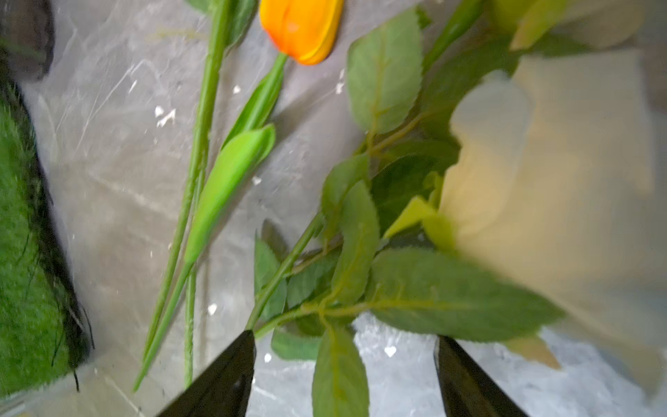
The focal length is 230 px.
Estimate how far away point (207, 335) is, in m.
0.186
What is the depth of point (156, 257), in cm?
20.2
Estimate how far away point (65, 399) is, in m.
0.300
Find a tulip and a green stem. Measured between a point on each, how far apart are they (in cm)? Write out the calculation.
Tulip: at (299, 23), depth: about 10.6 cm
Green stem: at (293, 259), depth: about 13.4 cm
Offset across the image: about 10.6 cm
Depth offset = 13.4 - 10.6 = 2.8 cm
Distance = sqrt(offset across the image^2 + depth offset^2) = sqrt(10.6^2 + 2.8^2) = 11.0 cm
